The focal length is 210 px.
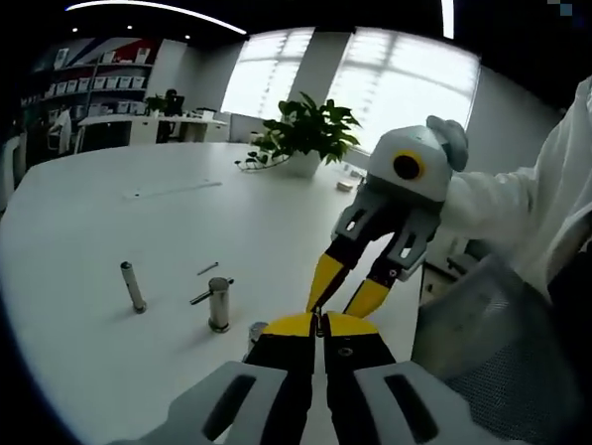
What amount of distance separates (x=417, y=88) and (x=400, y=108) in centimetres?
36.3

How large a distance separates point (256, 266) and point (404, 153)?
254 mm

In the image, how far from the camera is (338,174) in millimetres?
1202

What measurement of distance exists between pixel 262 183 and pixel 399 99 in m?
2.235

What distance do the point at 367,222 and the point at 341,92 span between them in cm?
275.6

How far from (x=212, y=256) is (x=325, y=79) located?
2.875 m

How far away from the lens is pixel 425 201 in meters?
0.153

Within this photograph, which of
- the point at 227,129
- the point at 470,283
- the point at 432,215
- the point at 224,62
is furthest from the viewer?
the point at 224,62

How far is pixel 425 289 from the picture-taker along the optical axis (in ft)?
5.199

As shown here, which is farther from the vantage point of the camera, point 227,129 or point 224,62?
point 224,62

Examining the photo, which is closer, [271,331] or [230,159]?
[271,331]

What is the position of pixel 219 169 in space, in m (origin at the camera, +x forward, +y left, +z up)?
(0.689, 0.271, 0.184)

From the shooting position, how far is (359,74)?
2106 mm

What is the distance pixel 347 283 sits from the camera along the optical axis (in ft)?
1.079

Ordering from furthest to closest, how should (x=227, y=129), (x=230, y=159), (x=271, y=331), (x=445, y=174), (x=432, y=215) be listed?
1. (x=227, y=129)
2. (x=230, y=159)
3. (x=432, y=215)
4. (x=445, y=174)
5. (x=271, y=331)

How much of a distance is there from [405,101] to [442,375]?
2.601 metres

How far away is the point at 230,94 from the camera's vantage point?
3.540 m

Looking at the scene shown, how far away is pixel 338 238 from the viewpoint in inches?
6.81

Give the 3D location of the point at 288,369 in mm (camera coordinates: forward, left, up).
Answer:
(64, 4, -54)

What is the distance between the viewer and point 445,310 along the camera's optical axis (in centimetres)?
24.5

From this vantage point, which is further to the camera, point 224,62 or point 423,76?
point 224,62

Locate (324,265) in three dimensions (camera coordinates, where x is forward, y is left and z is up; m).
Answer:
(0.162, -0.022, -0.034)

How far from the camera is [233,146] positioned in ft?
3.849
